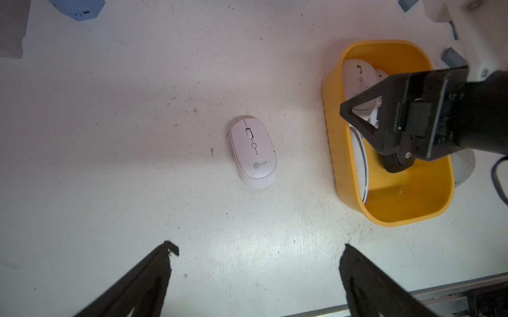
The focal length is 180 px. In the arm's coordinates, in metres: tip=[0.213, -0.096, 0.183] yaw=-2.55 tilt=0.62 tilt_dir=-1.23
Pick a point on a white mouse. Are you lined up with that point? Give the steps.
White mouse: at (251, 141)
Where the gripper would land, going straight down: (233, 207)
Error right in the picture ≈ 0.021 m
Error up in the picture ≈ 0.089 m
Picture right, in the arm's axes = (cos(yaw), sin(yaw)) = (cos(-2.55), sin(-2.55)) = (-0.830, -0.558)
Picture up, in the arm's axes = (-sin(yaw), cos(yaw)) = (0.558, -0.830)
Move = error right * picture right + error up * picture up = 0.021 * (-0.830, -0.558) + 0.089 * (0.558, -0.830) = (0.032, -0.086) m
New position = tip + move = (0.213, -0.096) + (0.032, -0.086) = (0.245, -0.182) m
Distance to move = sqrt(0.032^2 + (-0.086)^2) = 0.092 m
Lined up (within 0.02 m)? 0.092 >= 0.02, so no
